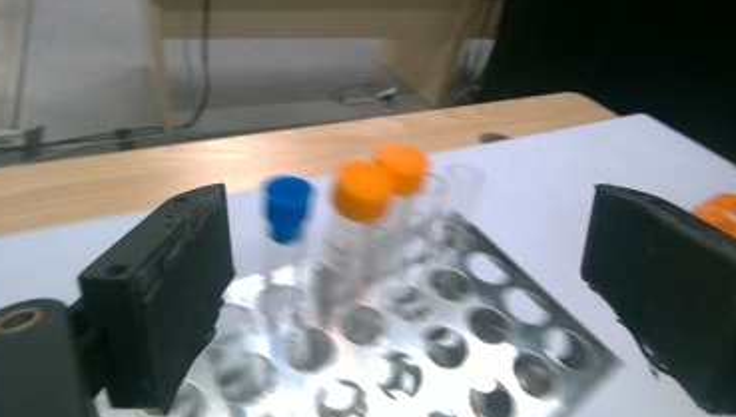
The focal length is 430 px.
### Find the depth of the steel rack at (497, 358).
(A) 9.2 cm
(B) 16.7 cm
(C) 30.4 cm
B

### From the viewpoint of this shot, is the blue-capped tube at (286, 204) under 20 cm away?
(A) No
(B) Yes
B

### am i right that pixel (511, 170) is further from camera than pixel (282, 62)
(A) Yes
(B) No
B

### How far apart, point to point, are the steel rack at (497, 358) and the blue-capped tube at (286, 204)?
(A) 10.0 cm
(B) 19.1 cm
A

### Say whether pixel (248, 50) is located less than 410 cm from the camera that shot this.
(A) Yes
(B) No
A

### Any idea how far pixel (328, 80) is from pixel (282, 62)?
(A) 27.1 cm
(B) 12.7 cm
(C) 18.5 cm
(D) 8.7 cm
A

